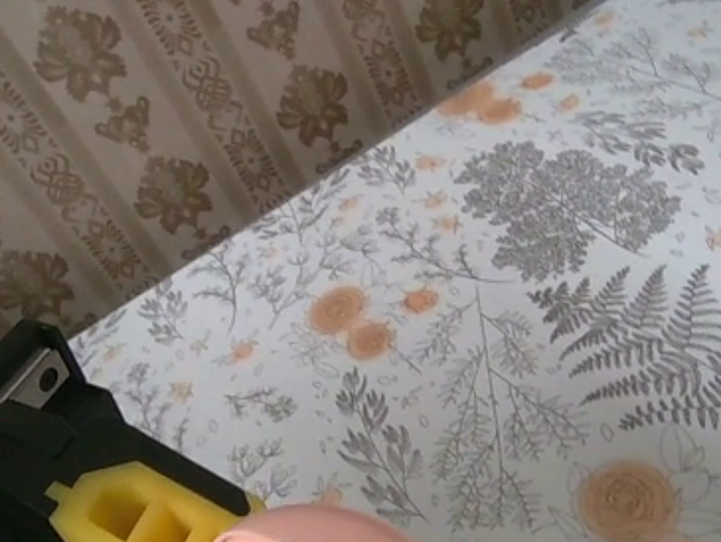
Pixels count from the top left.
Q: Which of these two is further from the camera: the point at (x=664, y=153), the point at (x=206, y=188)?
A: point at (x=206, y=188)
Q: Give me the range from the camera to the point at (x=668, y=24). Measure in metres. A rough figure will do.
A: 0.58
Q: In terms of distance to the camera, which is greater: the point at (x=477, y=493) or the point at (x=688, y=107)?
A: point at (x=688, y=107)
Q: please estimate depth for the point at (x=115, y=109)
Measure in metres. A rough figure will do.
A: 0.60
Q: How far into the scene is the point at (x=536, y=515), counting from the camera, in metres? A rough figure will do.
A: 0.34
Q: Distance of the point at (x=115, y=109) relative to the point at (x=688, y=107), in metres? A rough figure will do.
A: 0.41
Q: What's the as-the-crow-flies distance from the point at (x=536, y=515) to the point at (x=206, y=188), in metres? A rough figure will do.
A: 0.42
